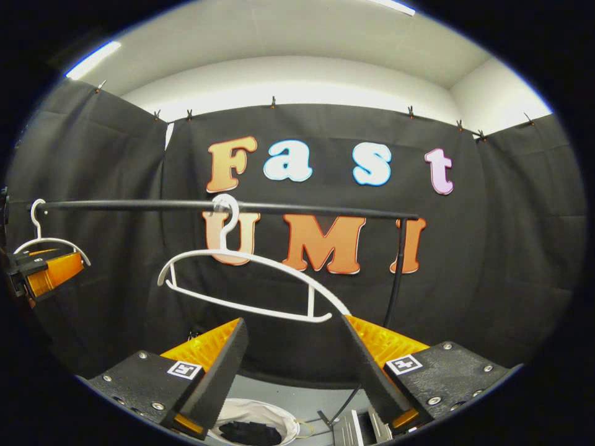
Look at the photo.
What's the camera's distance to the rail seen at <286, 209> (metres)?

0.350 metres

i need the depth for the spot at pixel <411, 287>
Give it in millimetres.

862 millimetres

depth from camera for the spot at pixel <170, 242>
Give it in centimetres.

101.2 centimetres

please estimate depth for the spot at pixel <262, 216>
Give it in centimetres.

92.8 centimetres

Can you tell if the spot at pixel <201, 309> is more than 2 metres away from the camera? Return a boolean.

false

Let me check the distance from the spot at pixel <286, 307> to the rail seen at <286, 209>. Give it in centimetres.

77.6 centimetres

